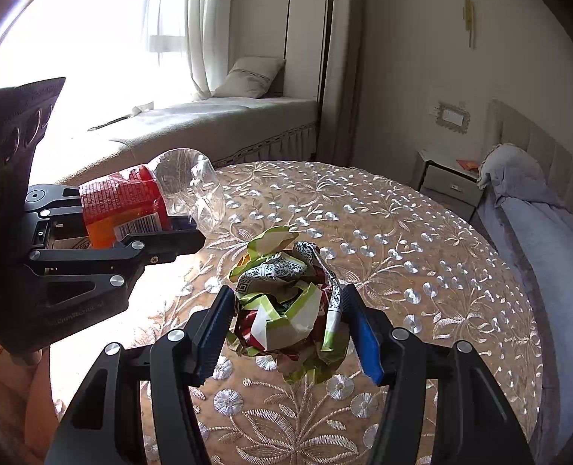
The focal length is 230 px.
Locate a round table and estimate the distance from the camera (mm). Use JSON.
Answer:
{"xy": [420, 258], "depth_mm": 305}

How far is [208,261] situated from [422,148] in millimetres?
1790

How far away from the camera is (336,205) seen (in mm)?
412

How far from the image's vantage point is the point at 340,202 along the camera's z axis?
0.424 m

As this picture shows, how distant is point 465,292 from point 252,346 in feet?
1.044

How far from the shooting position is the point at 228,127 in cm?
60.1

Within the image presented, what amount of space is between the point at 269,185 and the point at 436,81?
65.16 inches

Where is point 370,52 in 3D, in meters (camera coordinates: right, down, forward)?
(0.609, -1.318, 1.208)

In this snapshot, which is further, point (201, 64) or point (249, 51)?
point (249, 51)

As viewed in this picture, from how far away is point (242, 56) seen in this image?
4.170 ft

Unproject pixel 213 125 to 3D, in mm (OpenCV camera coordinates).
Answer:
(-193, -284, 542)

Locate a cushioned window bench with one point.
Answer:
(233, 113)

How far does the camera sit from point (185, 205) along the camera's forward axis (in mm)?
152

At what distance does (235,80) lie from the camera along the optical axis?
3.916 ft

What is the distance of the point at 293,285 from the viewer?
0.337ft

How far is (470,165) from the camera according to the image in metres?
1.224

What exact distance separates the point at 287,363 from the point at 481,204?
65.22 inches

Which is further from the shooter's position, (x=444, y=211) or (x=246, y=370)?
(x=444, y=211)

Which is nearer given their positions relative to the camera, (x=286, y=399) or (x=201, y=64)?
(x=286, y=399)
